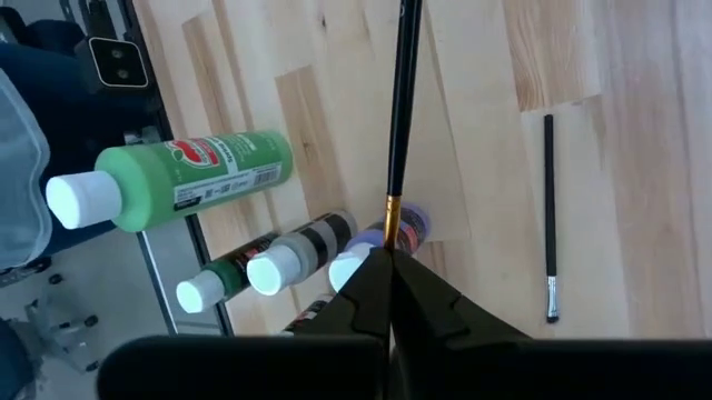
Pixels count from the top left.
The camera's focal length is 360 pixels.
<question>How far off is point (506, 47) from whoever took this picture? Answer in cm. Return JSON.</question>
<answer>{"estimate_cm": 22.2}</answer>
<question>Judging from the image, how far is point (108, 75) from point (165, 23)? Answer in cm. Return JSON.</question>
<answer>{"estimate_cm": 7.0}</answer>
<question>Is point (165, 23) nearer to the camera than point (297, 47), or the other way round? Return JSON.</question>
<answer>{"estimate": "point (297, 47)"}</answer>
<question>How far off is point (344, 311) from whoever took this picture? Answer in cm. Return JSON.</question>
<answer>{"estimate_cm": 6.7}</answer>
